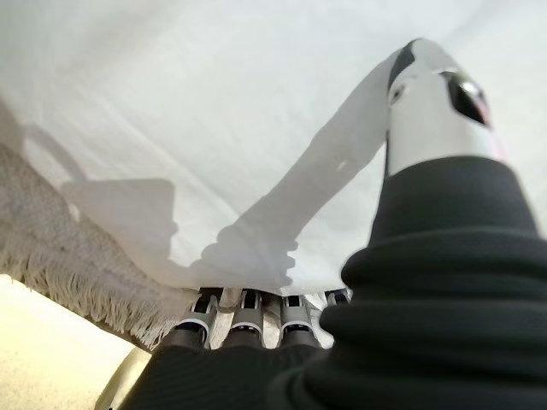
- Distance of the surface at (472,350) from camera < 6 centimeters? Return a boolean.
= true
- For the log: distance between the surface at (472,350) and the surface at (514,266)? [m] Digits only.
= 0.016
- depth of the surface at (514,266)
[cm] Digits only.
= 4.4
